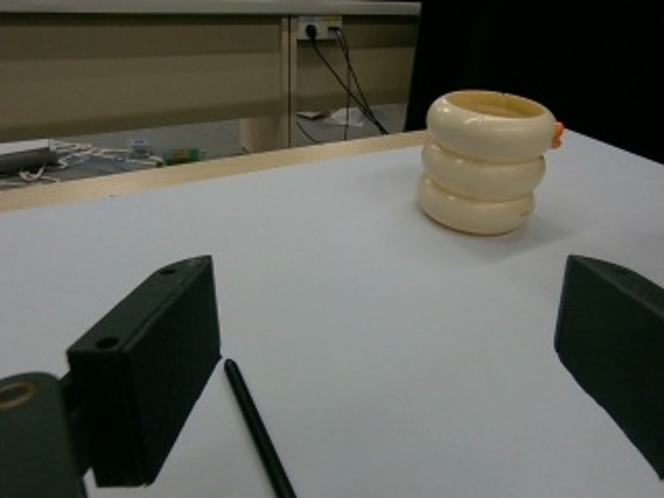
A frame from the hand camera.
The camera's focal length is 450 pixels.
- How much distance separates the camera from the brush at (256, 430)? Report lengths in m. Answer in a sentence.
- The brush at (256, 430) lies at roughly 0.210 m from the camera.
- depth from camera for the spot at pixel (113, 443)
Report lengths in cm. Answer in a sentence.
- The depth of the spot at pixel (113, 443) is 6.8 cm.
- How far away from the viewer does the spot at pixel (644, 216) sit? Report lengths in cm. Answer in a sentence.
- In this image, the depth of the spot at pixel (644, 216) is roughly 41.7 cm.
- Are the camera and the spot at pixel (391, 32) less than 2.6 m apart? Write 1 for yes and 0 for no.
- 1
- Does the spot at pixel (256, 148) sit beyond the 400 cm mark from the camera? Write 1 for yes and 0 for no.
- 0
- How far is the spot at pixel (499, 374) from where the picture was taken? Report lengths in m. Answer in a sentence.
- The distance from the camera to the spot at pixel (499, 374) is 0.248 m.
